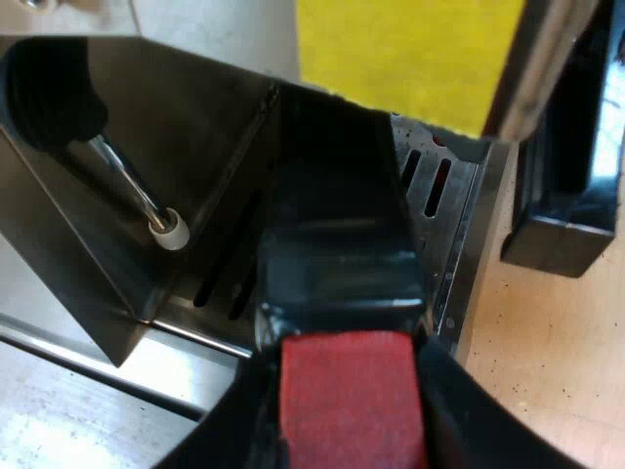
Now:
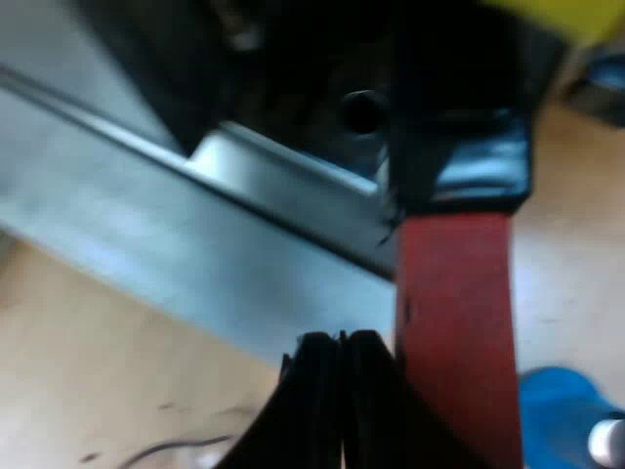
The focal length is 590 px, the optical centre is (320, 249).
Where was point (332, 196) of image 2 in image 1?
hidden
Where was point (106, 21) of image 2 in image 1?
[28, 217]
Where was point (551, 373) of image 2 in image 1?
out of view
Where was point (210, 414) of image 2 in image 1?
out of view
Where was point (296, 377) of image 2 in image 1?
on the gripper
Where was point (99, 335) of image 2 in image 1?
out of view
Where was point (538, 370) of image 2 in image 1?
out of view
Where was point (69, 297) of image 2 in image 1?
out of view
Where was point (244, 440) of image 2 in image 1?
on the gripper
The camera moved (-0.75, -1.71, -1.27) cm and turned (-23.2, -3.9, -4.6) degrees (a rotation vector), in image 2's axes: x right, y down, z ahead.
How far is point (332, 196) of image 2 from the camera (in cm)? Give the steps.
In image 1: hidden, so can't triangulate
Depth ≈ 24.8 cm
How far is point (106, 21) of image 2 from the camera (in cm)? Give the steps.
In image 1: (28, 217)
Lens distortion: small
Corrected for the turn = (28, 217) rotated by (23.2, 3.9, 4.6) degrees = (59, -62)
Parallax in y = -62 − 21 = -83 px
Pixels from centre = -62 − 249 = -311 px
Depth = (focal length × move down − pixels from centre × move ahead) / parallax = (590 × (-1.71) − (-311) × (-1.27)) / (-83) = (-1008.9 − 394.97) / (-83) = -1403.87 / (-83) = 16.9 cm
